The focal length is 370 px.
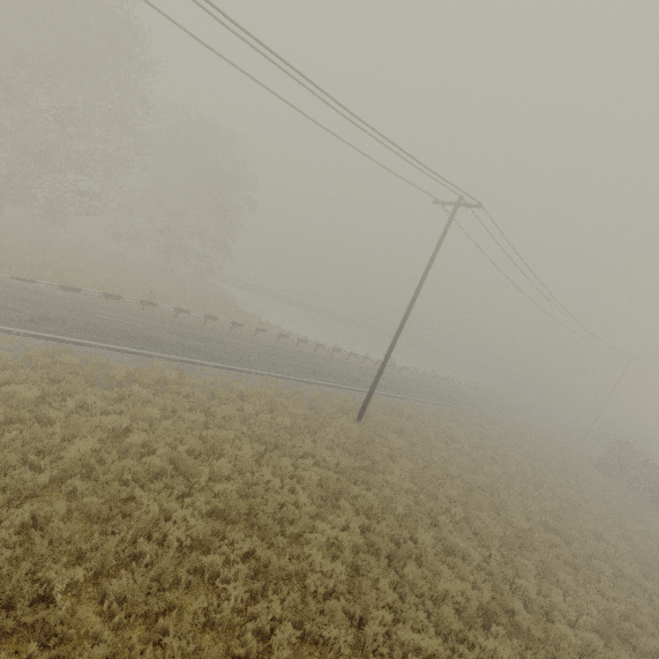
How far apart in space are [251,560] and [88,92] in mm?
30095

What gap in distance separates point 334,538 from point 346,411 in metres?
10.7

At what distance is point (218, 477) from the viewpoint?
408 inches

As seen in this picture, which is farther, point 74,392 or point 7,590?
point 74,392

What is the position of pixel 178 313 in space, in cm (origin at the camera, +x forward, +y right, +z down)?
(2609, -1058, -108)

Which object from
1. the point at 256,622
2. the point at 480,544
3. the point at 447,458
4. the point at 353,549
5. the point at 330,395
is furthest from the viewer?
the point at 330,395

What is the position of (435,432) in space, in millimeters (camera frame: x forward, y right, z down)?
(23355, 6801, 6605)

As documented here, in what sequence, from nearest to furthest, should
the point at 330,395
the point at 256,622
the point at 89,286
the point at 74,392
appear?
the point at 256,622 < the point at 74,392 < the point at 330,395 < the point at 89,286

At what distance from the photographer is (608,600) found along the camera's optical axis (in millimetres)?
12313

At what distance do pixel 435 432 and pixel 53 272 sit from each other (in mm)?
25394

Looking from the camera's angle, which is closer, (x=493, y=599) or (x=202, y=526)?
(x=202, y=526)

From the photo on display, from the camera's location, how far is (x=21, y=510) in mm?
6581

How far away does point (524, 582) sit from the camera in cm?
1057

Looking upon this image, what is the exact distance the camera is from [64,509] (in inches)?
280

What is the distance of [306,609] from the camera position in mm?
6983

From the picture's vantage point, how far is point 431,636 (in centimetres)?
786

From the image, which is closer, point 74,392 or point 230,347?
point 74,392

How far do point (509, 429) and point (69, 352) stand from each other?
34029mm

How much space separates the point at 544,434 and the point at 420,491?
3108 cm

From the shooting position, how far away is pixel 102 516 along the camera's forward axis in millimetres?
7315

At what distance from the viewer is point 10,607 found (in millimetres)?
5626
